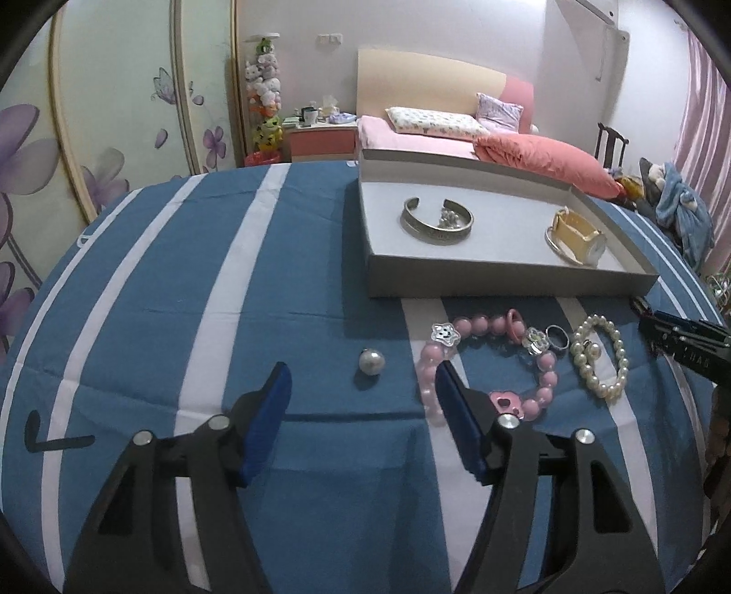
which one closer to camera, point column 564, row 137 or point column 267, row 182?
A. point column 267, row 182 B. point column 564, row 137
A
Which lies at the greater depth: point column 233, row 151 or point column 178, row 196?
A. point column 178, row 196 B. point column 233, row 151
B
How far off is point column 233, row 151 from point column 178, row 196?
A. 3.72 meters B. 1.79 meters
B
